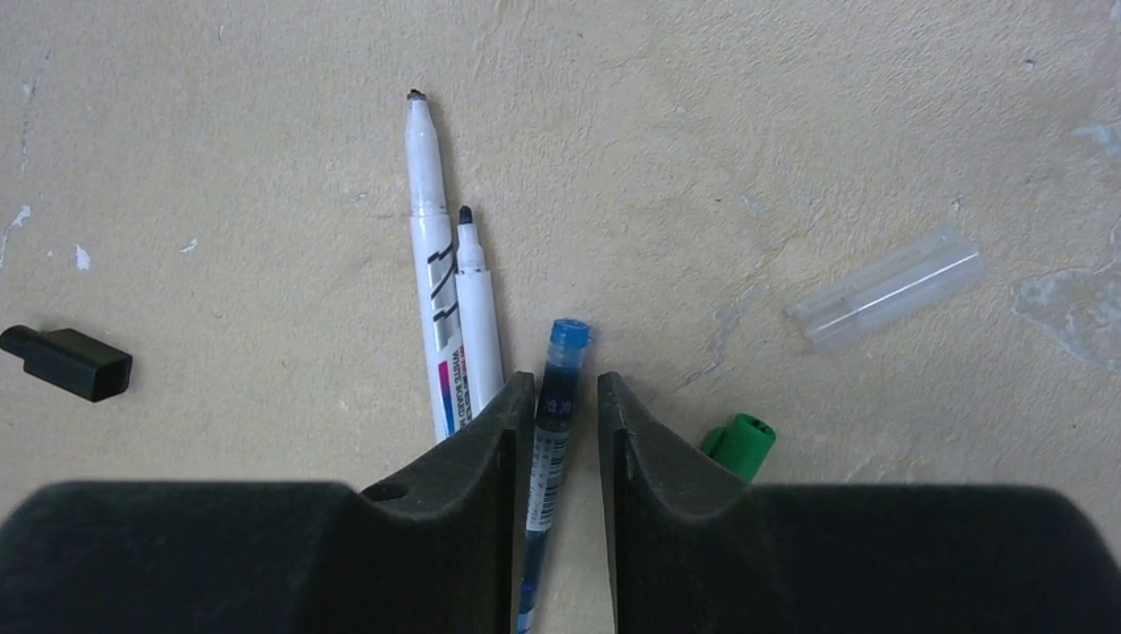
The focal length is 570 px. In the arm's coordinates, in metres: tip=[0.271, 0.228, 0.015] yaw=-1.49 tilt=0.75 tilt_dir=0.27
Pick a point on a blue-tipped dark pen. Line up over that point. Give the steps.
Blue-tipped dark pen: at (566, 344)
Where the gripper would land: (565, 385)
Gap right in the picture ~ 0.001 m
Gap up in the picture ~ 0.012 m
Picture right, in the arm's axes = (cos(yaw), sin(yaw)) = (cos(-1.49), sin(-1.49)) = (0.081, -0.997)
Picture up, in the arm's axes = (-sin(yaw), cos(yaw)) = (0.997, 0.081)
Move = gap right * picture right + gap up * picture up = 0.001 * (0.081, -0.997) + 0.012 * (0.997, 0.081) = (0.012, 0.000) m
Goal = tip + move = (0.271, 0.228) + (0.012, 0.000) = (0.283, 0.228) m
Length of the move = sqrt(0.012**2 + 0.000**2) = 0.012 m
Lined up before moving (within 0.02 m)? 0.012 < 0.02, so yes
